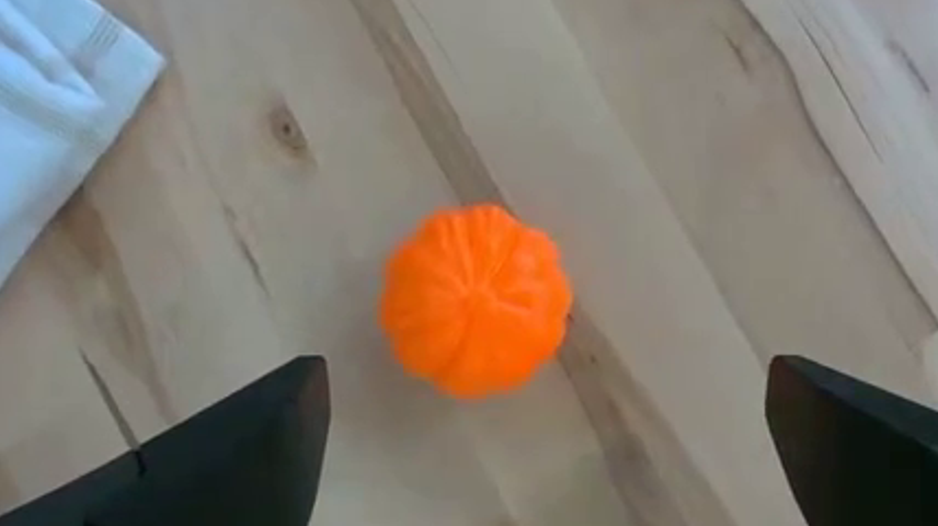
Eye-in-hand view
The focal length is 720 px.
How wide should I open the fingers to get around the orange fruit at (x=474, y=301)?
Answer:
Approximately 5.1 centimeters.
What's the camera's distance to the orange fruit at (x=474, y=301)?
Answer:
Approximately 17.9 centimeters.
